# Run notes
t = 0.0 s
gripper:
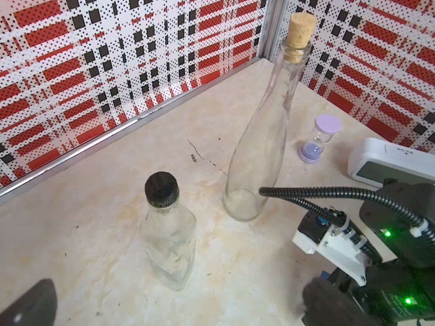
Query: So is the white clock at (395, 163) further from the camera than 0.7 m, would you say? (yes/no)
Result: No.
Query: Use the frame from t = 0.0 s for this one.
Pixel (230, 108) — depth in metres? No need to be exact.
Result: 0.65
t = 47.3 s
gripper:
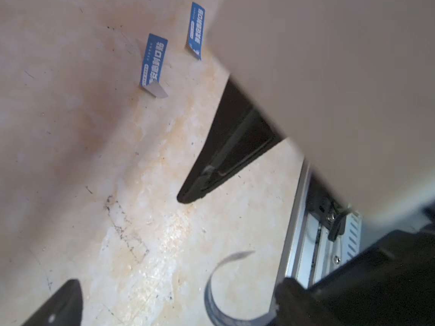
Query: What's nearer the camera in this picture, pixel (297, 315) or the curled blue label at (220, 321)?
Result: pixel (297, 315)
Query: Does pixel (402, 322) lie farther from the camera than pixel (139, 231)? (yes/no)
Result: No.
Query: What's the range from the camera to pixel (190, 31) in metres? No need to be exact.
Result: 0.30
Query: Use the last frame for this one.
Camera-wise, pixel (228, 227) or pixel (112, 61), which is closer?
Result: pixel (112, 61)
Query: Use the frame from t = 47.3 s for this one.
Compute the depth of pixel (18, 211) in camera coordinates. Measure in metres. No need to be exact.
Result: 0.16
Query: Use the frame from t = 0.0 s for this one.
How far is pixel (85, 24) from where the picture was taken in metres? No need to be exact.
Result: 0.41
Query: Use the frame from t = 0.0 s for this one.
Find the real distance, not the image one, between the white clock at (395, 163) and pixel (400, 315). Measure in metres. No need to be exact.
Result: 0.27
